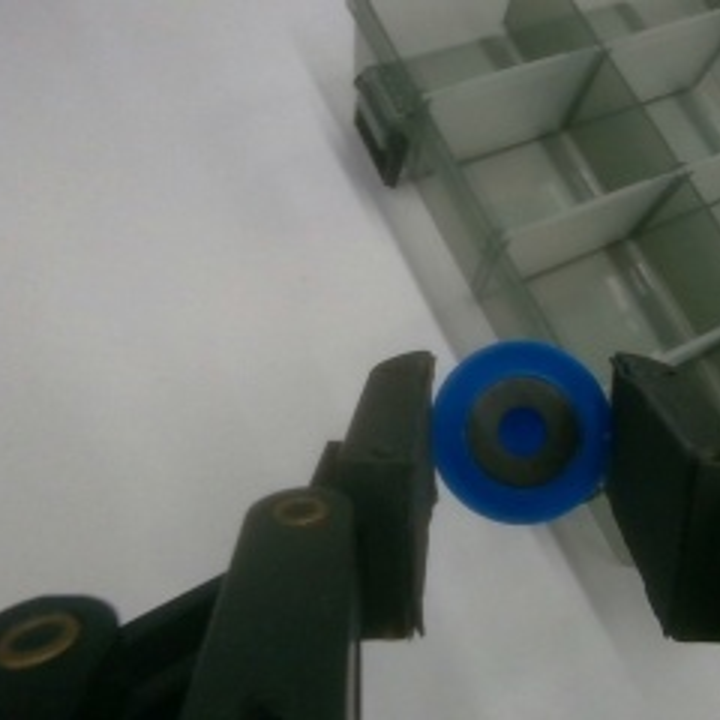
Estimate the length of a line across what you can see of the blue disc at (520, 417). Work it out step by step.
Physical size: about 2.5 cm
Endpoints: (520, 343), (520, 523)
Size in pixels = 523 - 343 = 180 px
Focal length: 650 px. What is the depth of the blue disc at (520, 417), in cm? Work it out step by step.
Depth = focal length * physical size / size in pixels = 650 * 2.5 / 180 = 9.0 cm
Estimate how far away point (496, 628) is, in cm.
18.2
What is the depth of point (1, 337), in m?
0.180
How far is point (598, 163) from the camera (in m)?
0.227
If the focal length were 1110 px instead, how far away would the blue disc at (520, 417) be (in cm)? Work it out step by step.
Depth = focal length * physical size / size in pixels = 1110 * 2.5 / 180 = 15.4 cm
